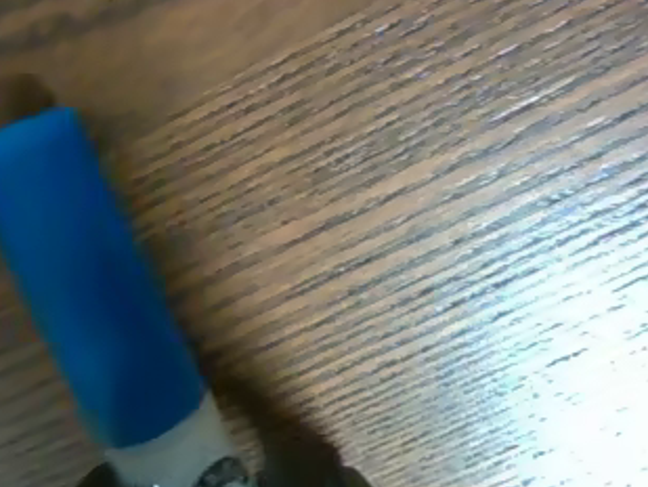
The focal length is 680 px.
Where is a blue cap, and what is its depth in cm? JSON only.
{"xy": [30, 168], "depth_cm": 7.4}
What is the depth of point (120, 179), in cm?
8.7
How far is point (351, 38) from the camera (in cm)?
8.2
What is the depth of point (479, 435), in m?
0.10
